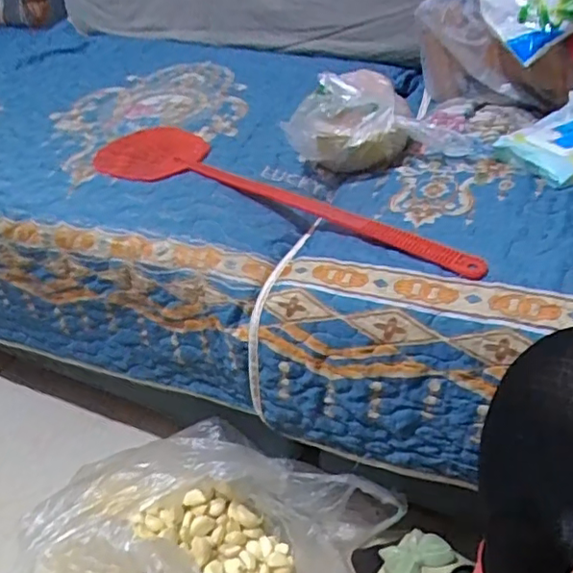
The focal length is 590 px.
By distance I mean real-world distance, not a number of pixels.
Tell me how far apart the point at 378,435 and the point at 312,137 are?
32.8 centimetres

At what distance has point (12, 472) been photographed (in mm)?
855

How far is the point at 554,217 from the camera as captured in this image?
550mm

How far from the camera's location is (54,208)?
679 millimetres

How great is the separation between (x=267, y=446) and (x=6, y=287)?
0.40 meters

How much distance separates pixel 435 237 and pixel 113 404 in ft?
1.95

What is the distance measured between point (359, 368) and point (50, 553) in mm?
387

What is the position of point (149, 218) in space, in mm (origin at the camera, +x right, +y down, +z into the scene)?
(-150, -74, 645)

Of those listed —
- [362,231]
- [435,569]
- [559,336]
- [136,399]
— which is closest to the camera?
[559,336]

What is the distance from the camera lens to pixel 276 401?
24.39 inches

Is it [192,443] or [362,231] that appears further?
[192,443]

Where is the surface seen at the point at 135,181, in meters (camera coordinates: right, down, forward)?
(-0.176, -0.123, 0.685)

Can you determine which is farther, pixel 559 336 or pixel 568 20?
pixel 568 20

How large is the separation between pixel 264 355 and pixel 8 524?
0.48 metres

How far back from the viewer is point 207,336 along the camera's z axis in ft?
2.12

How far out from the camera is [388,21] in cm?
70.8

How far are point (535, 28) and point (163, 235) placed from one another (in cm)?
43.7

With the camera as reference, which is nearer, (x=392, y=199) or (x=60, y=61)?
(x=392, y=199)

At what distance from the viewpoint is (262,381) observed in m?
0.61

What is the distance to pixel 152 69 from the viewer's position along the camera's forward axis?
0.96 meters

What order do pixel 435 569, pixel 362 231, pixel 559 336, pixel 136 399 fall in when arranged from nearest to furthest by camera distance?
pixel 559 336, pixel 362 231, pixel 435 569, pixel 136 399

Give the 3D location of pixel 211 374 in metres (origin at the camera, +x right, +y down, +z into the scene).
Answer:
(-0.088, 0.102, 0.684)

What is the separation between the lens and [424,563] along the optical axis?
653mm
